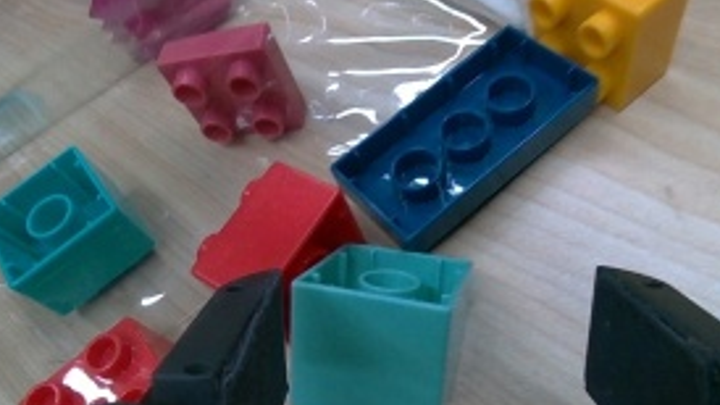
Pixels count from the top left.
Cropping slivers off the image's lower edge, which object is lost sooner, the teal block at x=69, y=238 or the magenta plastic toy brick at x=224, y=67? the teal block
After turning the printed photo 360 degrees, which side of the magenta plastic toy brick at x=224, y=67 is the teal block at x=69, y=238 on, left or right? left
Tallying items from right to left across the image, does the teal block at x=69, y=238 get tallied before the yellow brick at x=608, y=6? no
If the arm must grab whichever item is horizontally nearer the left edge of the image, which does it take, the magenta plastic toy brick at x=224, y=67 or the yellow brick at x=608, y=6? the magenta plastic toy brick
